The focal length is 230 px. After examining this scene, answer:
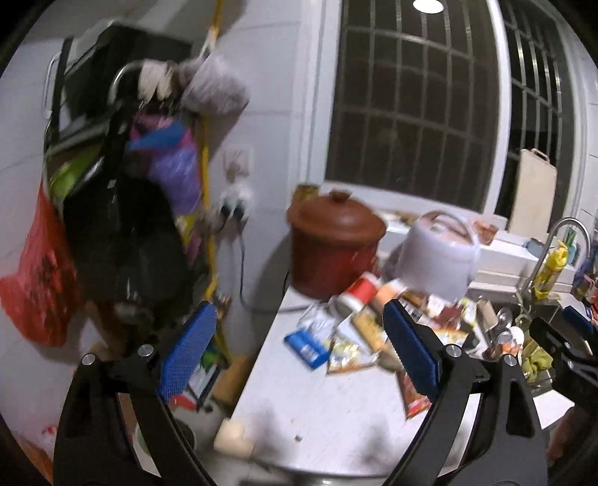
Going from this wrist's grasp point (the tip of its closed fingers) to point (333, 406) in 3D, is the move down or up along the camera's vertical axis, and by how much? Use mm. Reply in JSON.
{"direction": "down", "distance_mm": 224}

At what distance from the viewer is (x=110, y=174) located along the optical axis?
293mm

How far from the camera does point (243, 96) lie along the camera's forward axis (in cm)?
52.1

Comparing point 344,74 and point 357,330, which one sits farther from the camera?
point 344,74

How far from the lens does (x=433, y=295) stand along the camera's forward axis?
1.360 feet

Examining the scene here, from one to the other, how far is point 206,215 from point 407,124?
70.4 centimetres

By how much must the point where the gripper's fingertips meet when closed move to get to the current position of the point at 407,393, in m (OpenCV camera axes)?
(0.178, 0.215, 0.163)

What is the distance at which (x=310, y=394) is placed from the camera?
12.42 inches

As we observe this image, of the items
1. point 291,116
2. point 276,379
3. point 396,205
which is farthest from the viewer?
point 396,205

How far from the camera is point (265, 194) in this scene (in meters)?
0.678

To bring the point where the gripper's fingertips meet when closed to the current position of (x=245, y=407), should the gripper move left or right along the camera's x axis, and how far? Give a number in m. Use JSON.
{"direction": "left", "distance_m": 0.086}

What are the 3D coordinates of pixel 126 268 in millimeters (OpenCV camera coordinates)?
(-364, 53, 378)

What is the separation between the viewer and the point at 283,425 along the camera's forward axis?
26.2 centimetres

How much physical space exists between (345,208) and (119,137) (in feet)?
1.558

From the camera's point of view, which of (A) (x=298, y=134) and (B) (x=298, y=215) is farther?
(A) (x=298, y=134)

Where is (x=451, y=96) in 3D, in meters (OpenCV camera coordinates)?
(0.508, -0.494, 0.530)

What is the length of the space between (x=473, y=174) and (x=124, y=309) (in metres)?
1.265

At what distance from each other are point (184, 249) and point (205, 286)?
1.350 feet

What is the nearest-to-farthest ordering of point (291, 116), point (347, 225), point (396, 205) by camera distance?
point (347, 225), point (291, 116), point (396, 205)

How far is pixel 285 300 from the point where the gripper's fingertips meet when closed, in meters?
0.412

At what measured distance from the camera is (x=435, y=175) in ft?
2.184

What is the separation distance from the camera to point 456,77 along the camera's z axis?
1.618 ft

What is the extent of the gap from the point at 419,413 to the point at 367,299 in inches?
9.86

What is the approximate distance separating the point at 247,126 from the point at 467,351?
0.807 metres

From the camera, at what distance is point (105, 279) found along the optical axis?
1.185ft

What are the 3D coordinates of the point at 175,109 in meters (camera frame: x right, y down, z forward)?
(-0.322, -0.342, 0.452)

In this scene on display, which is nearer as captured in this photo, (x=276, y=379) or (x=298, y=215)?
(x=276, y=379)
